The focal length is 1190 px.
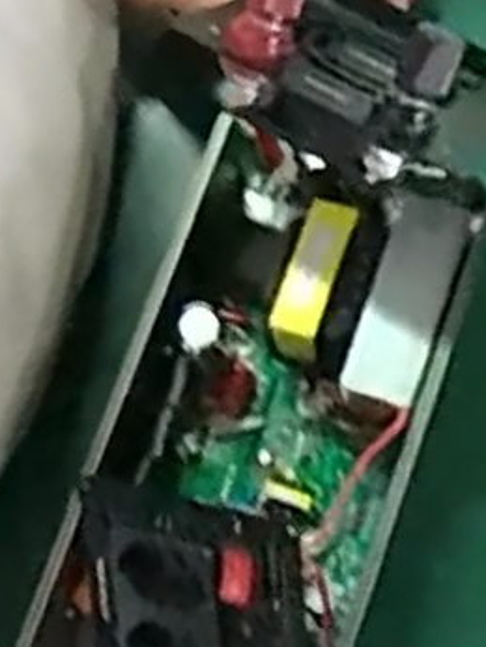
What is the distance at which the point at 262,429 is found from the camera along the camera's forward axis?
431 millimetres

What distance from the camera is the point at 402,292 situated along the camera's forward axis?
0.386 m

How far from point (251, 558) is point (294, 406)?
0.109 meters

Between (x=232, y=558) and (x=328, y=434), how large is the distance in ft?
0.341

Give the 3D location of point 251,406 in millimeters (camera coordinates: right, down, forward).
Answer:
(3, 30, 432)

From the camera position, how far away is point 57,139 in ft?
1.300

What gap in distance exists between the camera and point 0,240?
36.5 centimetres

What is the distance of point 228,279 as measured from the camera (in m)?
0.441

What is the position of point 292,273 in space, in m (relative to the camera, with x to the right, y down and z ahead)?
(0.016, -0.016, 0.391)

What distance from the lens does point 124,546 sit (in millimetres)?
364

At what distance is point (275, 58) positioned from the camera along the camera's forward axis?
0.345 metres

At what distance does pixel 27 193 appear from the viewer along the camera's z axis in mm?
379

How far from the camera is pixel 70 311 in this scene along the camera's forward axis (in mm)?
455

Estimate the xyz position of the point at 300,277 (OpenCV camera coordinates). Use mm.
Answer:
(19, -15, 391)
